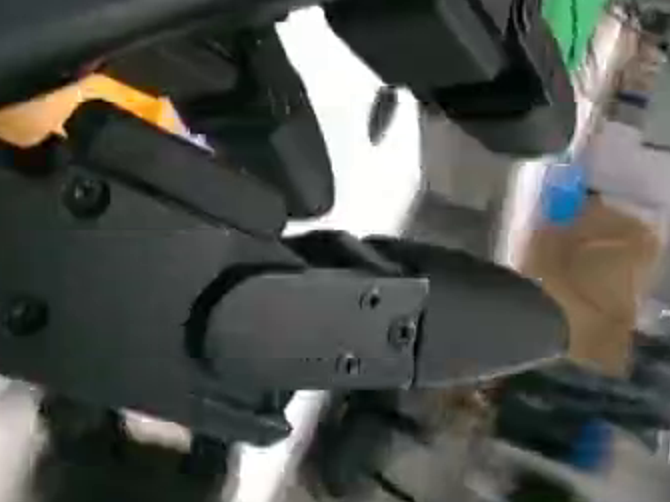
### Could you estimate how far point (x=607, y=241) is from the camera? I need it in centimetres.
I'd estimate 133.2 centimetres.

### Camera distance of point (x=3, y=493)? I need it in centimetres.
That's 37.3 centimetres.

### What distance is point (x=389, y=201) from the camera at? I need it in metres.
I'd estimate 0.792 metres.

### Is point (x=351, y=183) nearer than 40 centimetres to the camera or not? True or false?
false

